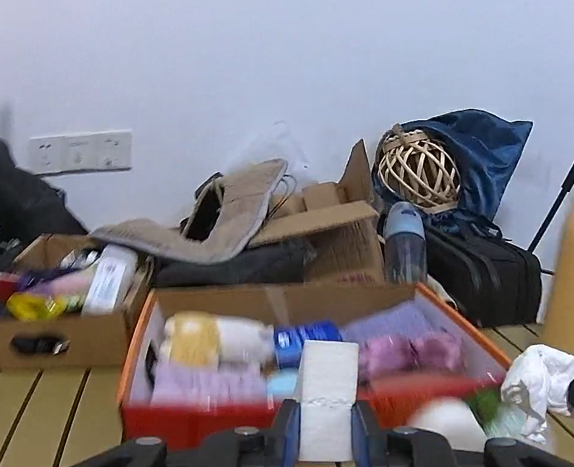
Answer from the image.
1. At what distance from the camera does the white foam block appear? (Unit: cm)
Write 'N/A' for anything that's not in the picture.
Maybe 13.7cm.
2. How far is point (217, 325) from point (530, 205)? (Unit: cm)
I get 112.1cm.
